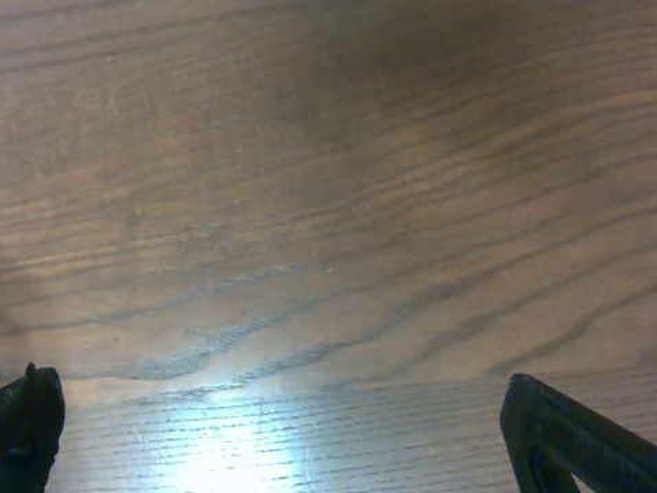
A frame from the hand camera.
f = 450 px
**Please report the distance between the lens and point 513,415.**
~9.6 cm

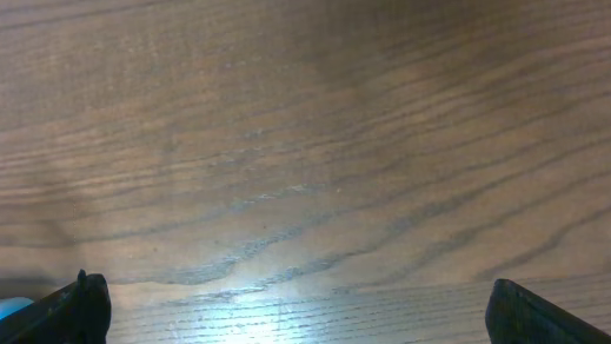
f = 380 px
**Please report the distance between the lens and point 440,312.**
~21.6 cm

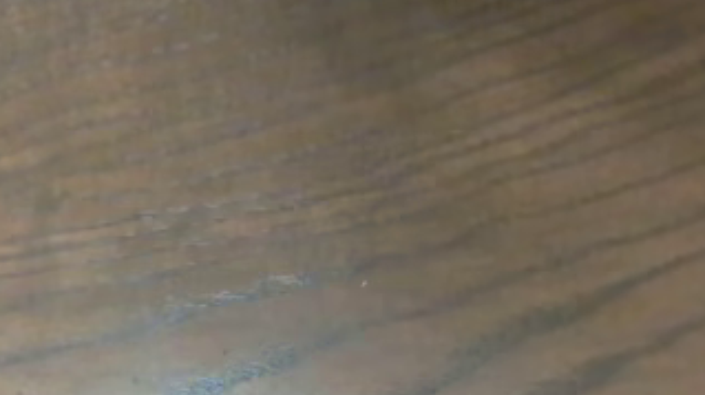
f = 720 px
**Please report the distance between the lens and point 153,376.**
~22.6 cm

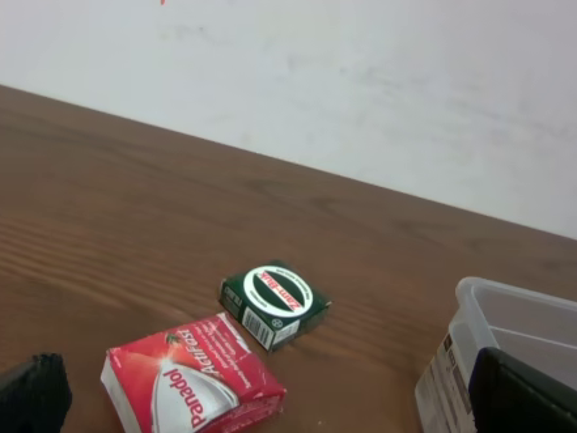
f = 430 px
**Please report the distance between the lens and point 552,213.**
~62.4 cm

